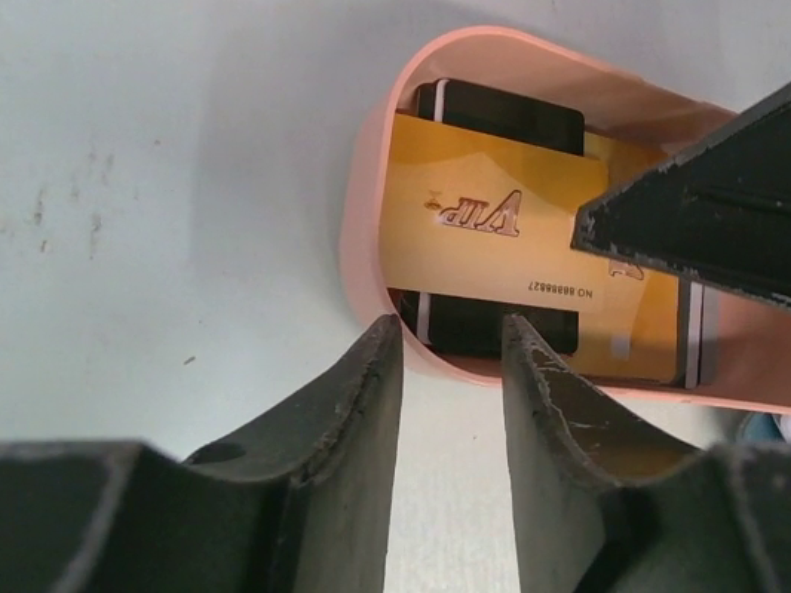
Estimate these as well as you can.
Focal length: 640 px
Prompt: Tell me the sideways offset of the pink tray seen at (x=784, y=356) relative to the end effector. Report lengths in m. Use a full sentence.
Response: Taken left-right from the claw, the pink tray seen at (x=784, y=356) is located 0.126 m to the right.

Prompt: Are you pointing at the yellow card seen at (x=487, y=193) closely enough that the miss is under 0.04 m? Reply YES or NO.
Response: YES

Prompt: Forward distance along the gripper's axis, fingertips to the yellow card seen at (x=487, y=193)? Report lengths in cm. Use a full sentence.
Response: The forward offset of the yellow card seen at (x=487, y=193) from the gripper's fingertips along the tool axis is 6.5 cm.

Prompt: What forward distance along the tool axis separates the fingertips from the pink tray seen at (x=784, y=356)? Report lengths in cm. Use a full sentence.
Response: The gripper's remaining advance to be level with the pink tray seen at (x=784, y=356) is 4.1 cm.

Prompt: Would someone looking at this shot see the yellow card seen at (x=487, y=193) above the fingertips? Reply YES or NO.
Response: YES.

